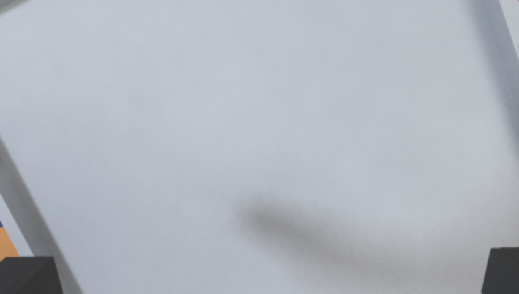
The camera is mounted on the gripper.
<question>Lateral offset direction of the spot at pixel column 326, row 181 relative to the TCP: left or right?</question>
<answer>right</answer>
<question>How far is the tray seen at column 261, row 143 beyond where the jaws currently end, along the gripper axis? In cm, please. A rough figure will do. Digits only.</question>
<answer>8</answer>
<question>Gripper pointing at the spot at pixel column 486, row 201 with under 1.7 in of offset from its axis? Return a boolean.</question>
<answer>false</answer>
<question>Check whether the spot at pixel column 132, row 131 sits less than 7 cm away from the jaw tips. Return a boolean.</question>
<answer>false</answer>
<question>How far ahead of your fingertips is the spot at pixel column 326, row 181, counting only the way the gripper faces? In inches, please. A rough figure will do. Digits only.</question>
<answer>3</answer>
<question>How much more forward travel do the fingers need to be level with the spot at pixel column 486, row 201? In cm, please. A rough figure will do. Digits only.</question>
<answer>7</answer>
